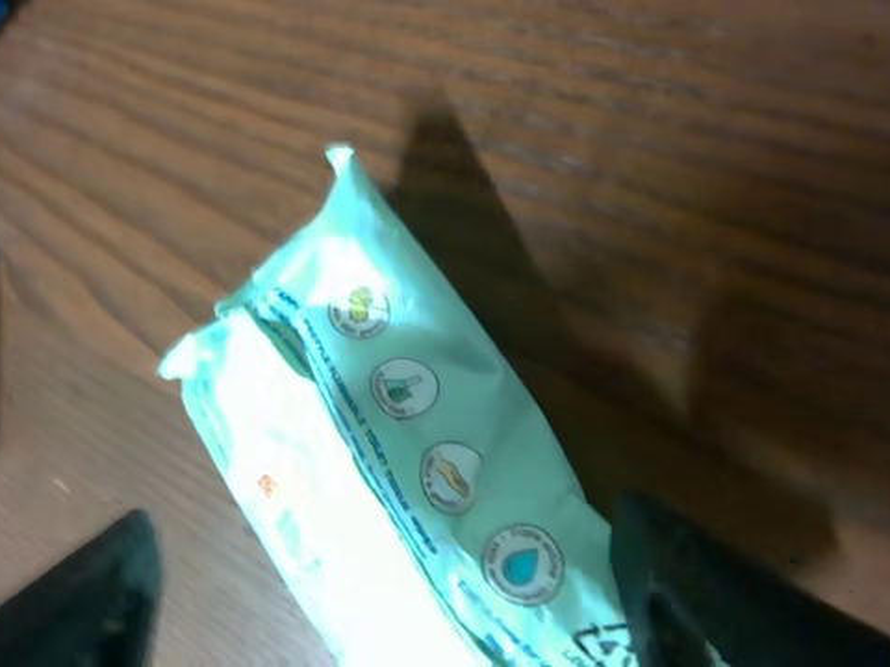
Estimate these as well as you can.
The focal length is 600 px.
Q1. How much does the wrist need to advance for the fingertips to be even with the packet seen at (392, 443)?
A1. approx. 2.0 centimeters

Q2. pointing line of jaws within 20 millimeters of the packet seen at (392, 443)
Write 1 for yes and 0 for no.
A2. 1

